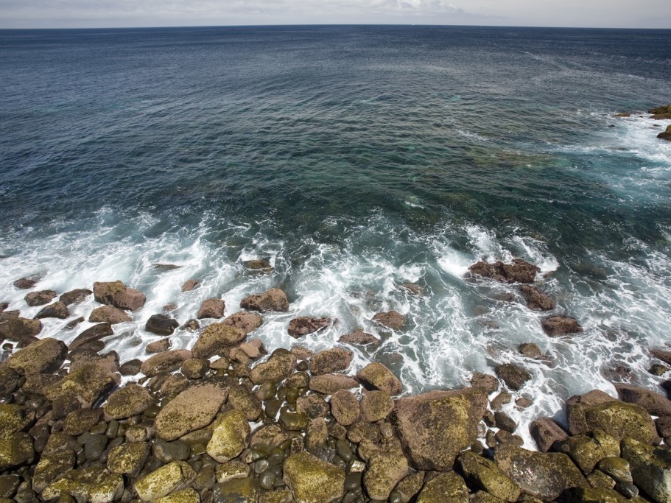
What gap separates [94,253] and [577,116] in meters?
77.2

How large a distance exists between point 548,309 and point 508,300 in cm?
273

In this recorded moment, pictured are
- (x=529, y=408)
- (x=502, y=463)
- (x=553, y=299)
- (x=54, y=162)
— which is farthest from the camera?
(x=54, y=162)

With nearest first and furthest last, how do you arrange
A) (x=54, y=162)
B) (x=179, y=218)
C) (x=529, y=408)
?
(x=529, y=408) < (x=179, y=218) < (x=54, y=162)

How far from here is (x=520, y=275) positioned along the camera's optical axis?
27299 millimetres

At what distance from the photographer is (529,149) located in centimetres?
4812

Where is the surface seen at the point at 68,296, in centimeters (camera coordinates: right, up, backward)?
(-2069, -349, -2794)

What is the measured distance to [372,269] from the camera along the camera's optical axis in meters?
29.7

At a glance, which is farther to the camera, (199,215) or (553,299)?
(199,215)

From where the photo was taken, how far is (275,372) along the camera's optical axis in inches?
821

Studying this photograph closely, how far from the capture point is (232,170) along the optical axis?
45682 millimetres

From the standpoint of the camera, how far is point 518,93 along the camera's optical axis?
77.0 metres

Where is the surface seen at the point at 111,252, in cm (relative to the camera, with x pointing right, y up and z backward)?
(-2066, -6, -3307)

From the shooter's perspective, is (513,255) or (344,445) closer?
(344,445)

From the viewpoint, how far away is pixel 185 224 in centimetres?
3643

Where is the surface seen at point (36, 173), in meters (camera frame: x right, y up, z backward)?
(-37.84, 9.93, -45.74)

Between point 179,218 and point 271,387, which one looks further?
point 179,218

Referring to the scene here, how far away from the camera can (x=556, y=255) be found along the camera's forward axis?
1163 inches

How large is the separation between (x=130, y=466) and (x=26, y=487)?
4.27 meters

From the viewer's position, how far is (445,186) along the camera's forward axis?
40073 mm

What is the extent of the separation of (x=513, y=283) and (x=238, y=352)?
21558mm

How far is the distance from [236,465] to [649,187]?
48967mm

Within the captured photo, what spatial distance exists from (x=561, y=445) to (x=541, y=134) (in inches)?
2026
